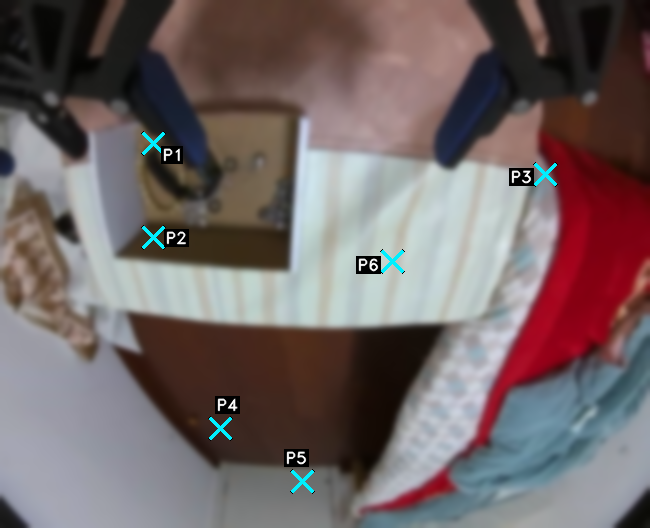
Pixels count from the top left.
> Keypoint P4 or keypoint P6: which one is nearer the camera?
keypoint P6
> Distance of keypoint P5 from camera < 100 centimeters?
no
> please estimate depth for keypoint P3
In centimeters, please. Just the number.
25.2
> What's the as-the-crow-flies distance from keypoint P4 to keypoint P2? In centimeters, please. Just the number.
160.1
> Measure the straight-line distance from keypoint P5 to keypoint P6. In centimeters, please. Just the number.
215.2
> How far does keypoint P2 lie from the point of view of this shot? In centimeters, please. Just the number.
24.9
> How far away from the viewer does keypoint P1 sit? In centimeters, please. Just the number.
22.3
